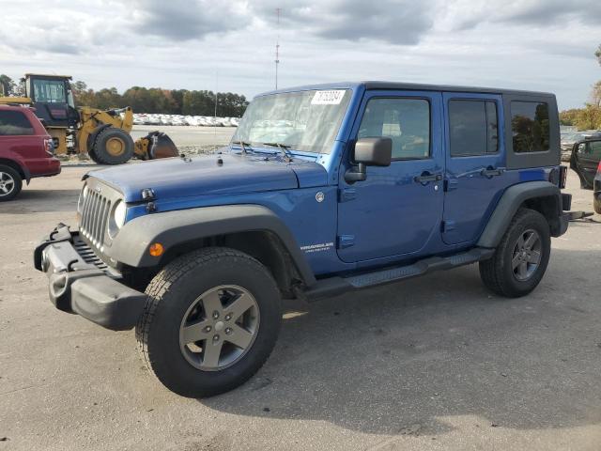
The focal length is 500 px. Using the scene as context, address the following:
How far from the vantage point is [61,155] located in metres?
18.8

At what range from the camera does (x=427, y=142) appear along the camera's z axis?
13.4 feet

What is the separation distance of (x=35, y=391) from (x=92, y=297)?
0.86 metres

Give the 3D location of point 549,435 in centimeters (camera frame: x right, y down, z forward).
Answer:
(135, 114, 271)

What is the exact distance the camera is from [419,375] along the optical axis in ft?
10.9

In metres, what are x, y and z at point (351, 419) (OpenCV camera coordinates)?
(0.29, 1.10, 2.82)

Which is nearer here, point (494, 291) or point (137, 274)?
point (137, 274)

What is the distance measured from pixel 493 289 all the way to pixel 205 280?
313cm

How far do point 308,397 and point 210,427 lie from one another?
622 mm

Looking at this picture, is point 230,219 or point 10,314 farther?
point 10,314

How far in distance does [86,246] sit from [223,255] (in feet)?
4.28

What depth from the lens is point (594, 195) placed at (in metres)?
8.45

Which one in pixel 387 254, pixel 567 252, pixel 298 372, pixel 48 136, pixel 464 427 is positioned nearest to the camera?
pixel 464 427

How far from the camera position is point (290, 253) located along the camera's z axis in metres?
3.23

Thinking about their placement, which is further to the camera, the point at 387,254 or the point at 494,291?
the point at 494,291

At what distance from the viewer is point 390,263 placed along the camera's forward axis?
4.03 meters

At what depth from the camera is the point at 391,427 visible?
2.76 metres

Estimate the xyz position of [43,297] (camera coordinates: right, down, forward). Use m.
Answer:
(-2.34, 0.66, 4.55)

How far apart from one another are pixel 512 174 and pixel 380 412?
2.84 m

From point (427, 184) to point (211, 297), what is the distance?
2.03 meters

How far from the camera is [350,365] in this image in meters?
3.44

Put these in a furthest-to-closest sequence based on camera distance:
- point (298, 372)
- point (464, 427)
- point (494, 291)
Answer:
1. point (494, 291)
2. point (298, 372)
3. point (464, 427)

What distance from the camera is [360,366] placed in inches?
135
